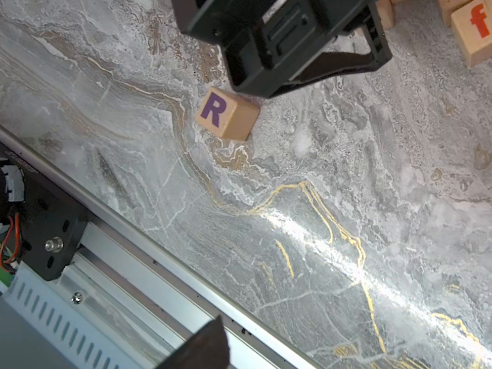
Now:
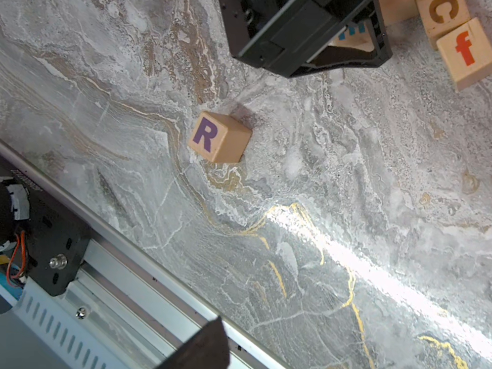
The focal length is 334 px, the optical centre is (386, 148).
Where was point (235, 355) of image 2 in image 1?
[240, 339]
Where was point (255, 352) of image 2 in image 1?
[261, 335]
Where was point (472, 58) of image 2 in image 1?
[487, 30]
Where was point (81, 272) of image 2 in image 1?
[77, 256]
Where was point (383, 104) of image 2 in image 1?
[394, 80]
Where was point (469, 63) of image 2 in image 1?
[484, 35]
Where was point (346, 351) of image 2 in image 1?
[355, 330]
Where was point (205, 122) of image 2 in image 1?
[214, 98]
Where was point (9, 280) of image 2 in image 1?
[0, 266]
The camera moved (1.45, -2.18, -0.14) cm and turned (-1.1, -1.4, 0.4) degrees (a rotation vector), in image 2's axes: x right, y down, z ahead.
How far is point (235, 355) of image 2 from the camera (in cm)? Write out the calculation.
In image 1: (240, 339)
Lens distortion: small, but non-square pixels can throw off triangulation
Depth by eye ~ 28.1 cm
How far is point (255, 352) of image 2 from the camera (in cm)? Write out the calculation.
In image 1: (261, 335)
Lens distortion: small, but non-square pixels can throw off triangulation
Depth by eye ~ 27.6 cm
